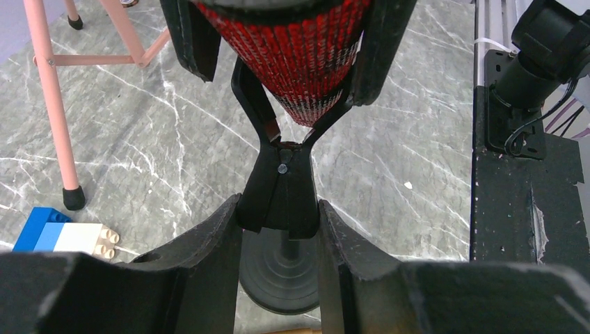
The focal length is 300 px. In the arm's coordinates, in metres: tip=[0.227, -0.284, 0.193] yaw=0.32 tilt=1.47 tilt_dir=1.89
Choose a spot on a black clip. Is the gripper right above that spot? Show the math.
Black clip: at (277, 205)
Spot straight below the gripper: (281, 204)
Gap right in the image ≈ 0.000 m
Gap up in the image ≈ -0.010 m
Image right, in the arm's axes = (cos(yaw), sin(yaw)) = (cos(0.32), sin(0.32)) = (0.949, 0.315)
Image up, in the arm's axes = (-sin(yaw), cos(yaw)) = (-0.315, 0.949)
Move = gap right × image right + gap up × image up = 0.000 × (0.949, 0.315) + (-0.010) × (-0.315, 0.949) = (0.003, -0.009) m
Target = tip + move = (0.227, -0.284) + (0.003, -0.009) = (0.230, -0.293) m
Length of the move = √(0.003² + (-0.009)²) = 0.009 m
Lined up (within 0.02 m)? 0.009 < 0.02, so yes
